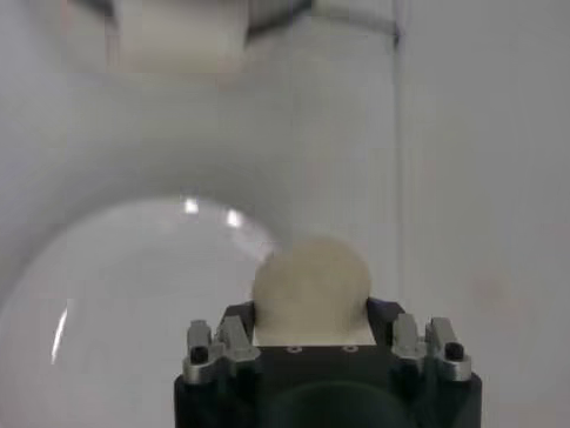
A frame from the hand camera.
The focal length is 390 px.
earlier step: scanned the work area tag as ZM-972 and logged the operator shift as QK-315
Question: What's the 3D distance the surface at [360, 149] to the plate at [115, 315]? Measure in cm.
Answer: 36.7 centimetres

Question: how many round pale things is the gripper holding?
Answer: just one

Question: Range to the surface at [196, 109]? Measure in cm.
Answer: 45.2 centimetres

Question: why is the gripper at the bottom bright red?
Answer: it isn't red, it's black with silvery metal bits

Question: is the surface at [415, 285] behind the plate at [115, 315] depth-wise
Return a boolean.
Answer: true

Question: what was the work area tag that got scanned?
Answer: the work area tag was ZM-972.

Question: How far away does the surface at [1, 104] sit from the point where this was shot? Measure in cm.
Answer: 37.8 centimetres

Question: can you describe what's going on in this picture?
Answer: a black gripper with metal fittings is at the bottom of the view, with a rounded cream-coloured object between its jaws. a shiny white round dish sits to the left on a pale surface, and something blurry, white and dark is at the top.

